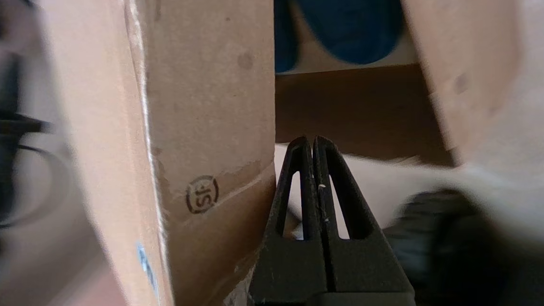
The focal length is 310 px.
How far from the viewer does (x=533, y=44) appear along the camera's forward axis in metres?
0.219

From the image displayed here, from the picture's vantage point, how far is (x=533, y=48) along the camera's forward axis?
221mm

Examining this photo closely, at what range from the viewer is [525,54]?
226 mm

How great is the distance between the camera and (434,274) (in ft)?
1.044

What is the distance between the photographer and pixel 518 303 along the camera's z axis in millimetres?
293

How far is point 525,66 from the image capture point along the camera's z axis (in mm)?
232

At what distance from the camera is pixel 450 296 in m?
0.312

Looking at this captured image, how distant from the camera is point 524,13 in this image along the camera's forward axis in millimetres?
212
